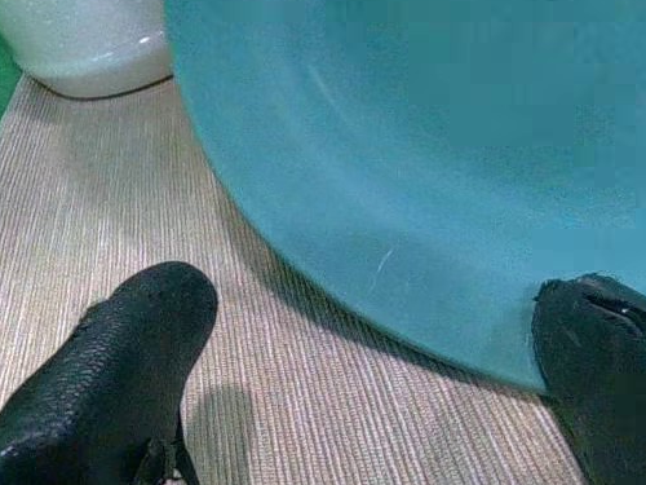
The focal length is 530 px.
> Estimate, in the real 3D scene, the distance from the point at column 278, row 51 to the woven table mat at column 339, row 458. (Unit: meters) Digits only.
0.110
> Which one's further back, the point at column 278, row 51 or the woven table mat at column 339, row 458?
point at column 278, row 51
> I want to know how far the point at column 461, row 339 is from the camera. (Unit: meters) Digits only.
0.109
